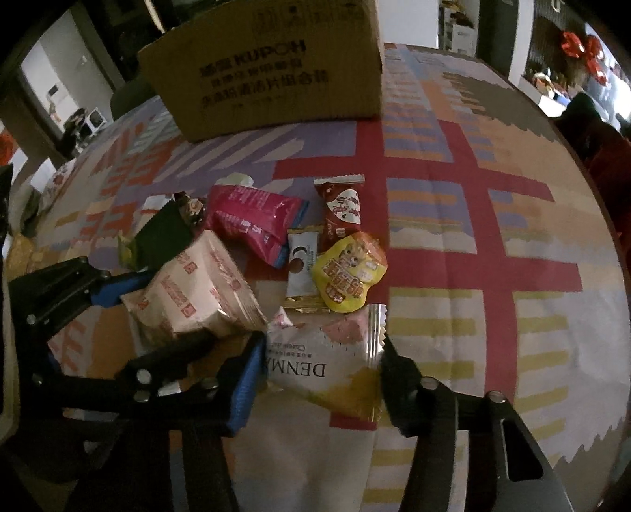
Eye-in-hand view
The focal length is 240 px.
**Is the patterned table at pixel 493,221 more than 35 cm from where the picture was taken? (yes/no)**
No

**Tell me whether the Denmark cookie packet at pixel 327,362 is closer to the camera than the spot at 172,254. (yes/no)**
Yes

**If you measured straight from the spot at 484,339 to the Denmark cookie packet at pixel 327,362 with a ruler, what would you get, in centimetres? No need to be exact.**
Approx. 10 cm

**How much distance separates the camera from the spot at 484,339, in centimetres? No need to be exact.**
Approx. 11 cm

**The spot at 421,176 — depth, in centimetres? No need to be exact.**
Approx. 17 cm

